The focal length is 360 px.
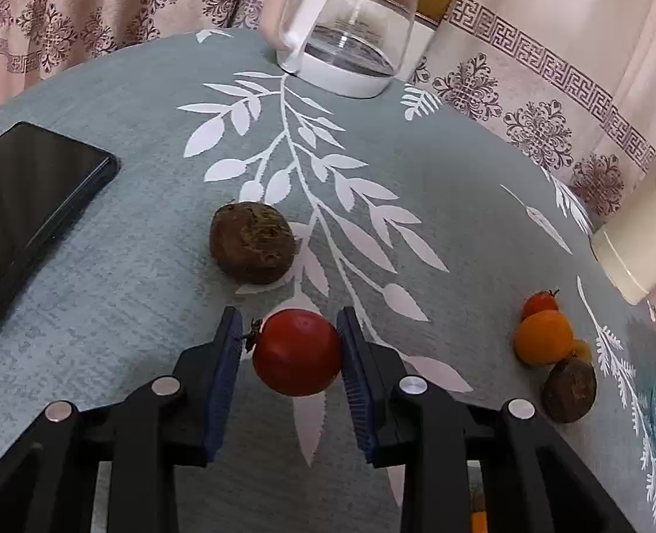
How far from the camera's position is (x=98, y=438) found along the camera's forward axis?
0.202 feet

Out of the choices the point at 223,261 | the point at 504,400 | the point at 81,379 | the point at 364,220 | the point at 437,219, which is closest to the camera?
the point at 81,379

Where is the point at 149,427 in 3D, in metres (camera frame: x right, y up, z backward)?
(-0.035, -0.034, -0.063)

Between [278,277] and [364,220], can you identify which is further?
[364,220]

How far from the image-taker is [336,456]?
12.5 centimetres

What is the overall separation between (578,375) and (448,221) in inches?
5.89

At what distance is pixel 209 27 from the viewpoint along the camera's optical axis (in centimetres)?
47.2

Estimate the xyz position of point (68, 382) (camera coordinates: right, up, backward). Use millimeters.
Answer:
(-86, -43, -96)

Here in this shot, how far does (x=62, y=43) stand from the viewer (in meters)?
0.465

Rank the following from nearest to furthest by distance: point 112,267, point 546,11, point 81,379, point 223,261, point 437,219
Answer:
1. point 81,379
2. point 112,267
3. point 223,261
4. point 437,219
5. point 546,11

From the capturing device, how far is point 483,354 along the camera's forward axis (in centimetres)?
19.4

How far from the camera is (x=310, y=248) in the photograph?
0.190 m

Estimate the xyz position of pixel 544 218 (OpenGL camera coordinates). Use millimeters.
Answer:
(255, 48, -369)

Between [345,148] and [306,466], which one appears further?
[345,148]

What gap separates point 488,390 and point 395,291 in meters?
0.078

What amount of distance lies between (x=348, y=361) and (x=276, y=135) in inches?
7.58

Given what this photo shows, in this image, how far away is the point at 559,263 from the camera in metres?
0.309

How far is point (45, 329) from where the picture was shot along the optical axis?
0.101 m

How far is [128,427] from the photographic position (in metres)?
0.061

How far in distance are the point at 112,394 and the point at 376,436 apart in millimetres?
88

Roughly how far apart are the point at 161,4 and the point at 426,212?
57.1cm

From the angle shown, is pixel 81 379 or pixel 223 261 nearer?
pixel 81 379

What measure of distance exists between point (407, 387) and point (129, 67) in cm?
28.7
